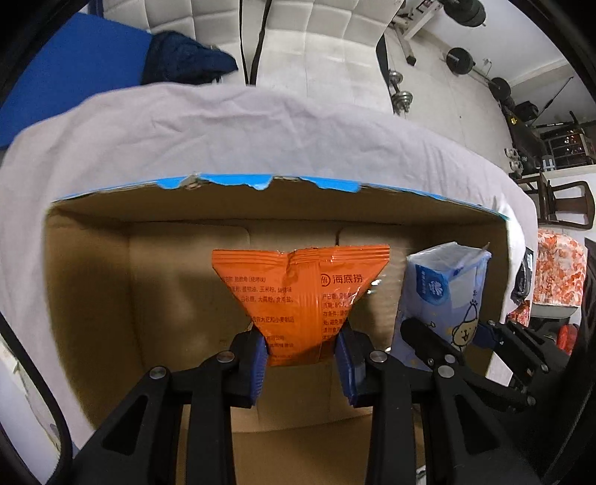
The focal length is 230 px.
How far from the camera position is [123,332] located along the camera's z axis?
148 millimetres

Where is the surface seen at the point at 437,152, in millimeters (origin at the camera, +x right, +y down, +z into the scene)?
(173, -124, 226)

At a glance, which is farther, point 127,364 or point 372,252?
point 127,364

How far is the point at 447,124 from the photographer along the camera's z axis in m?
1.159

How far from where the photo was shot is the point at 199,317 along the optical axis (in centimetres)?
18.6

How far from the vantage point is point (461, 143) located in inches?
46.94

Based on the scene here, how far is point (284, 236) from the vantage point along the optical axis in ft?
0.652

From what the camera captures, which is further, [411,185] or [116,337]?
[411,185]

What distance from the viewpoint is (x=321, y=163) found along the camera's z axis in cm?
20.1

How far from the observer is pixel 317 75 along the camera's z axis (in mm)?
510

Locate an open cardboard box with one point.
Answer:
(89,269)

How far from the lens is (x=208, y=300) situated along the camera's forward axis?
7.36 inches

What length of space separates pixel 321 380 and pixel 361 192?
196 millimetres

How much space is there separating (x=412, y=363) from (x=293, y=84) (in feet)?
2.113

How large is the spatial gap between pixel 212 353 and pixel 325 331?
14.7 cm

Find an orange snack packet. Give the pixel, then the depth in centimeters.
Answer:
(301, 295), 9.2 centimeters

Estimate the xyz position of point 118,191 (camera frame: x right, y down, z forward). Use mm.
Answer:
(-83, -28, 78)

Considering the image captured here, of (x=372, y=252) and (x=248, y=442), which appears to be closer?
(x=372, y=252)

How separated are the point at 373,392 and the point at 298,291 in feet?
0.162

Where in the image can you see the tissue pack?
(443,291)
